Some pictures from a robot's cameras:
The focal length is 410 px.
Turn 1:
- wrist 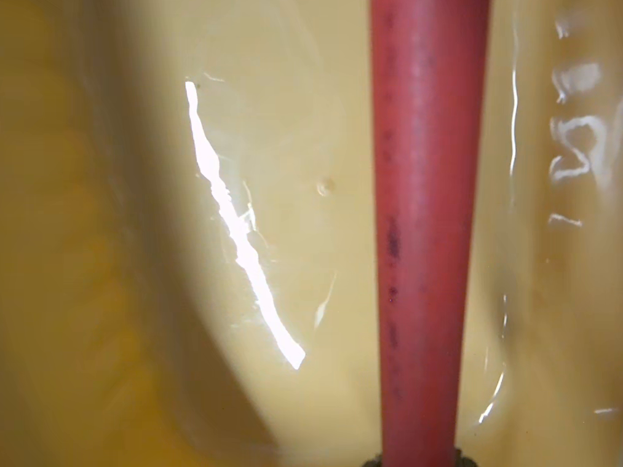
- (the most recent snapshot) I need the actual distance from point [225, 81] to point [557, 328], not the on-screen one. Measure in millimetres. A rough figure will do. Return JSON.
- {"estimate_mm": 129}
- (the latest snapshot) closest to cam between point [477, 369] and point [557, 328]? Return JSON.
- {"estimate": "point [557, 328]"}
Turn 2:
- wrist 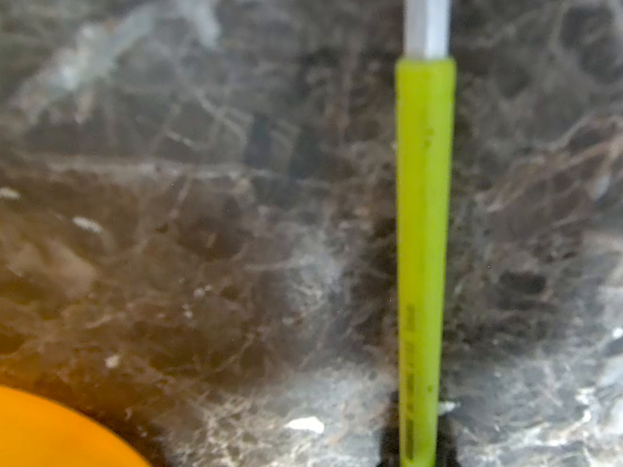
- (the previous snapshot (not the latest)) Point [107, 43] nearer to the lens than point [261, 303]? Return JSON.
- {"estimate": true}
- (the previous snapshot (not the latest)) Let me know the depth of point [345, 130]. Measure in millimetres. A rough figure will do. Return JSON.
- {"estimate_mm": 135}
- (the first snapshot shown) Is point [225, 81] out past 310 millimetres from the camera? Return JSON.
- {"estimate": false}
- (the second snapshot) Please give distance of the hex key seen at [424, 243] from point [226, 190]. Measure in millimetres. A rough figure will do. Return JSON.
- {"estimate_mm": 31}
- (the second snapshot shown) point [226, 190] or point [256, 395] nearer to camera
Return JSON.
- {"estimate": "point [226, 190]"}
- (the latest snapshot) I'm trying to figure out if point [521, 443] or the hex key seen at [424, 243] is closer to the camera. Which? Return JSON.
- {"estimate": "hex key seen at [424, 243]"}
